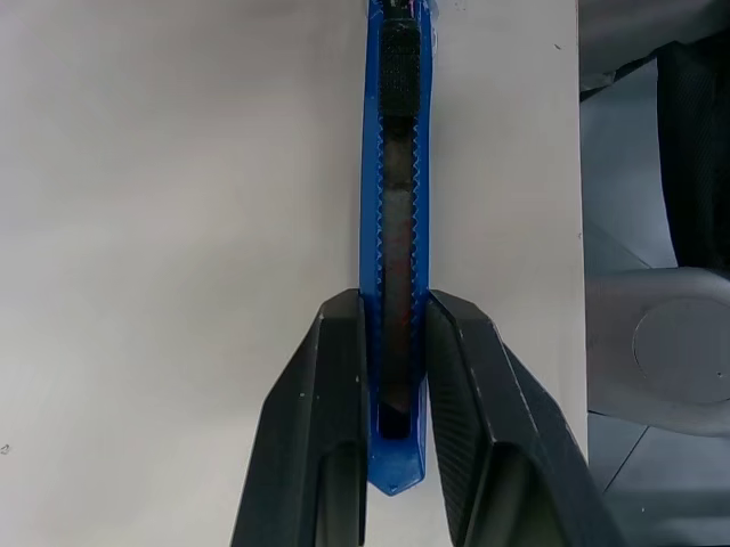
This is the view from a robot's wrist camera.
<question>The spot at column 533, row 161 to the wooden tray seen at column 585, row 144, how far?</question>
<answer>No wooden tray in this image.</answer>
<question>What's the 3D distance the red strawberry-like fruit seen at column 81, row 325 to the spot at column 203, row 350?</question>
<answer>Red strawberry-like fruit not found.</answer>
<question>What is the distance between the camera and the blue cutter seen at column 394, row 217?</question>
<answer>9.6 centimeters.</answer>
